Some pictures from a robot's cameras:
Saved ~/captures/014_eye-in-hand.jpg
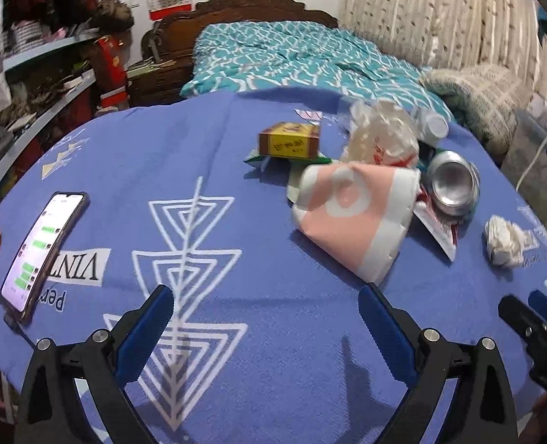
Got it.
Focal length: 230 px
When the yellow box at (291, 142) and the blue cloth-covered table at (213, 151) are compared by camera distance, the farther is the blue cloth-covered table.
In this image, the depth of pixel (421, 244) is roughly 18.8 centimeters.
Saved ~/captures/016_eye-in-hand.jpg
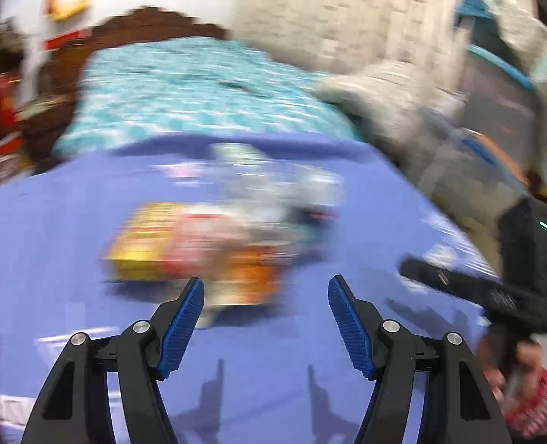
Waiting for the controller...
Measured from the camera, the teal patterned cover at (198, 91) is 80.4 centimeters away.
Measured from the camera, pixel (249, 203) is 21.8 centimeters away.
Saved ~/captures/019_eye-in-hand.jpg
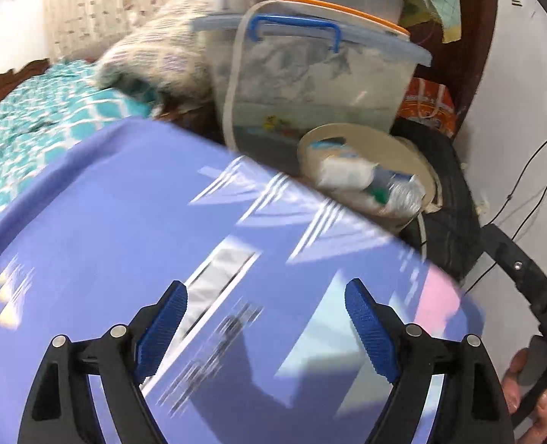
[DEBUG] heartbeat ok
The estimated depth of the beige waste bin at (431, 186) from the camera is 28.3 centimeters.
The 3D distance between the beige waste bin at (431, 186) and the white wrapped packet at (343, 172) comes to 16.8 centimeters.
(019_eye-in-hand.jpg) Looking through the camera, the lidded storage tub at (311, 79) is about 35.5 centimeters away.
